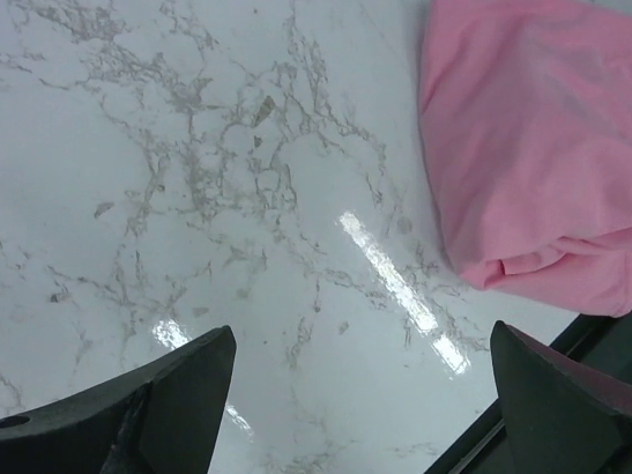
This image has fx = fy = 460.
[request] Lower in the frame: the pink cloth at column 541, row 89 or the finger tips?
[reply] the finger tips
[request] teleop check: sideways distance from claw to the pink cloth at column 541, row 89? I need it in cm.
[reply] right: 12.6
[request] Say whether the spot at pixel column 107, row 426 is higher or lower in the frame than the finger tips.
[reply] lower
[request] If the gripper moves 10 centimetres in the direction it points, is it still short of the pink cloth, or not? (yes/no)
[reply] yes
